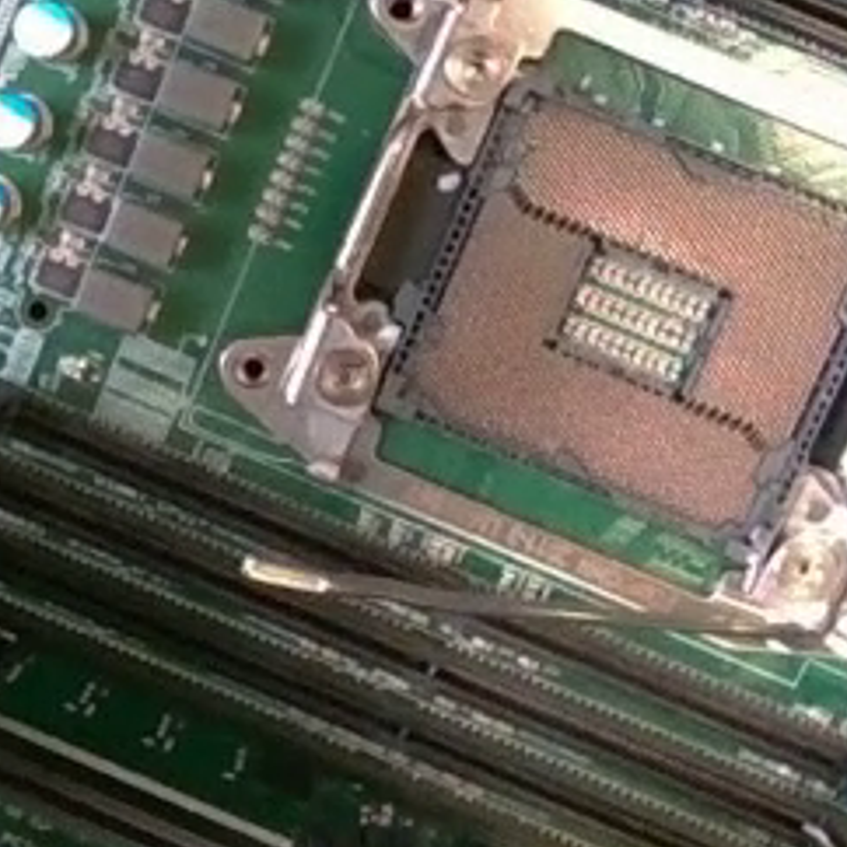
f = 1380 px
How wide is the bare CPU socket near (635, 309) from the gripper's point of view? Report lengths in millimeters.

59 mm

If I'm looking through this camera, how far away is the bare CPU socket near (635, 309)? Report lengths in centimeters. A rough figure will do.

20 cm

